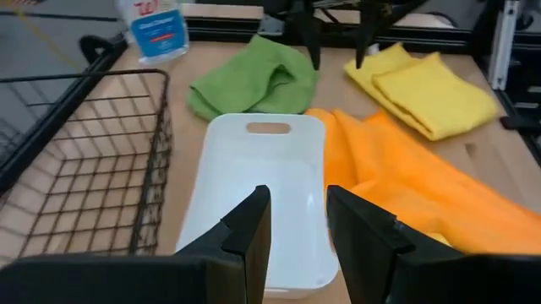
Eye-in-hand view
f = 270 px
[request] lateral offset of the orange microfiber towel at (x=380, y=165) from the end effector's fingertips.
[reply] right 13 centimetres
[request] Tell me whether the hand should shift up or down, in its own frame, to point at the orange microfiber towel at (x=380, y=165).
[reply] down
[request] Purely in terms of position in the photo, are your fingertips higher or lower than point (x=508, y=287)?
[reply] higher
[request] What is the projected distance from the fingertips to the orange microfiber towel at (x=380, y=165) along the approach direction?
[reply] 23 centimetres
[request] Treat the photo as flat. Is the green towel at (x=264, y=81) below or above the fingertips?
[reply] above
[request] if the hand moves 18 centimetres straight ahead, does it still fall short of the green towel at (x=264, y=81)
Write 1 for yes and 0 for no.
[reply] 1
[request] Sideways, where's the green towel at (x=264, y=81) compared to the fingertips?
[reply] left 3 centimetres
